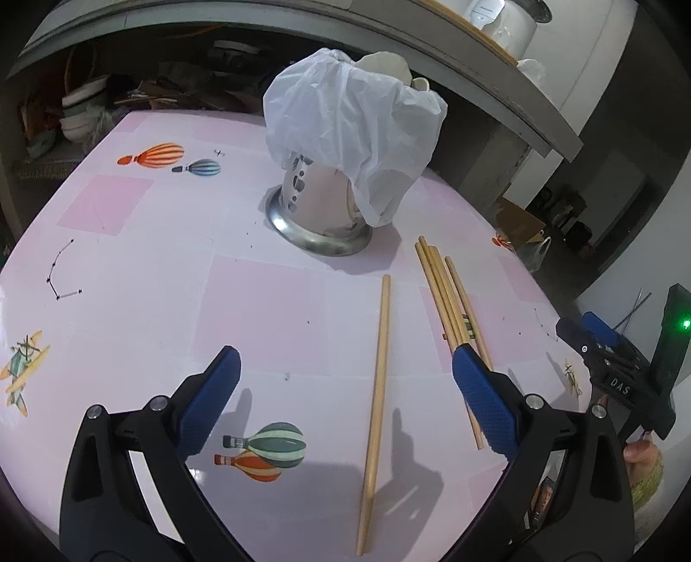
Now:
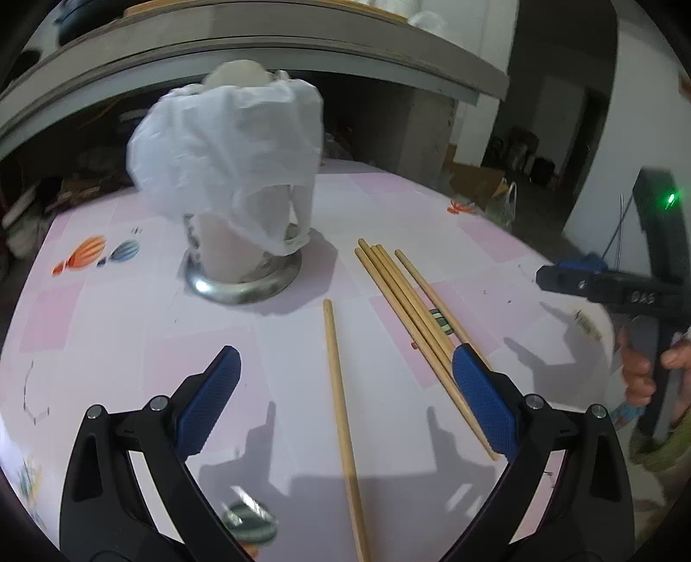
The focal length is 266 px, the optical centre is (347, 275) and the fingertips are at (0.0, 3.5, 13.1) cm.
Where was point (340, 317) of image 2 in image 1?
[395, 293]
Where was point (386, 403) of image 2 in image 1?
[415, 374]
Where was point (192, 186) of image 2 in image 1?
[332, 142]
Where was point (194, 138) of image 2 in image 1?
[350, 104]
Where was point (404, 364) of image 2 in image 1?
[434, 348]
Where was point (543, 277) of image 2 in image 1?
[562, 326]
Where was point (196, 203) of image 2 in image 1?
[330, 156]
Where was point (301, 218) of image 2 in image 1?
[392, 202]
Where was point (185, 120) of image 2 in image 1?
[348, 86]
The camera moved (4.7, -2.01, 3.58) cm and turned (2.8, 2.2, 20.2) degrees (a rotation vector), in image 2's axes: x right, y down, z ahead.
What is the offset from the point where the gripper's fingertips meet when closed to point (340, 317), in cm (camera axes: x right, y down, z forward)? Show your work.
In image 1: (395, 293)
Lens distortion: small
With the camera's turn undone = (395, 293) rotated by (-2.8, -2.2, -20.2) degrees = (390, 290)
Shift in x = 390 − 340 = 50 px
Pixels from centre = 390 − 347 = 43 px
Depth = (focal length × move right − pixels from centre × move ahead) / shift = (266 × 4.7 − 43 × 3.58) / 50 = (1250.2 − 153.94) / 50 = 1096.26 / 50 = 21.9 cm
Right of the camera = (x − centre x) × depth / focal length = (340 − 347) × 21.9 / 266 = -0.6 cm
Down from the camera = (y − centre y) × depth / focal length = (317 − 275) × 21.9 / 266 = 3.5 cm
From the fingertips = (right, down, depth) − fingertips = (-0.6, 3.5, 21.9) − (0.0, 3.5, 13.1) = (-0.6, 0.0, 8.8) cm
Between the fingers? no
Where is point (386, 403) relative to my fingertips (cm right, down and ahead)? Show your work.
In image 1: (415, 374)
Lens distortion: too large to triangulate
Estimated depth ≈ 16.6 cm
Right of the camera ≈ 2.7 cm
Down from the camera ≈ 8.8 cm
From the fingertips = (right, down, depth) − fingertips = (2.7, 8.8, 16.6) − (0.0, 3.5, 13.1) = (2.7, 5.3, 3.5) cm
Between the fingers? no
